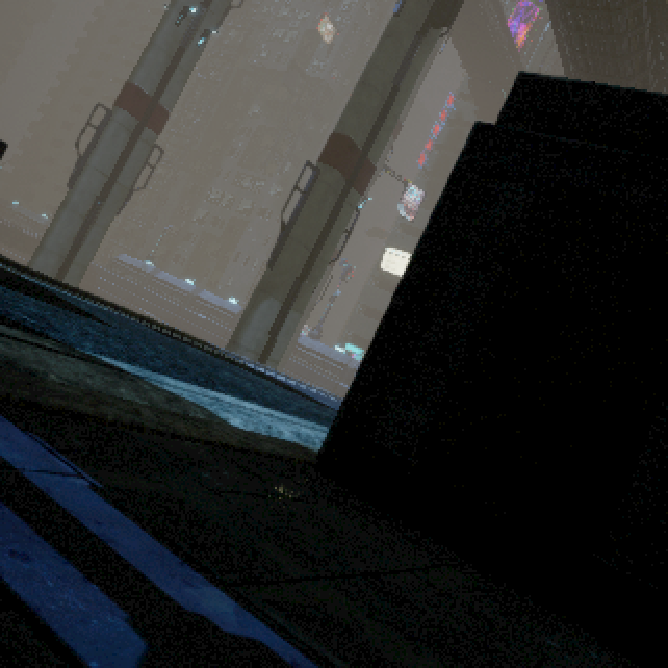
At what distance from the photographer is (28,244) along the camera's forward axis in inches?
2443

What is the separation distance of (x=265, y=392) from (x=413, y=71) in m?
18.9

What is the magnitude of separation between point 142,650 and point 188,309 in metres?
60.9

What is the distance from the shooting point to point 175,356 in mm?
5065

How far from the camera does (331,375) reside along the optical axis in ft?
172

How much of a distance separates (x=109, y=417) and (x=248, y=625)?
1025mm

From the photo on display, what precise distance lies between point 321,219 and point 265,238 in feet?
187

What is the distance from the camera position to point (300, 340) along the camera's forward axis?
54.2 meters

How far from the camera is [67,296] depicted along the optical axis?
5933 mm

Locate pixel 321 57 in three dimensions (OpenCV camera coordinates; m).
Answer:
(-1.38, -32.31, 76.25)

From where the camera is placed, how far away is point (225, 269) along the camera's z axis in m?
78.1

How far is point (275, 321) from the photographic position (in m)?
20.9

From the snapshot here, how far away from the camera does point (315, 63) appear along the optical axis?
76.5 m

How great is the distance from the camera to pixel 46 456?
1.41 meters

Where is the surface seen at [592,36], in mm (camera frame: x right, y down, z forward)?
(9642, -11138, 23942)

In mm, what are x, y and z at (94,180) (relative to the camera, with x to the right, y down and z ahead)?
(-9221, -6014, 26016)
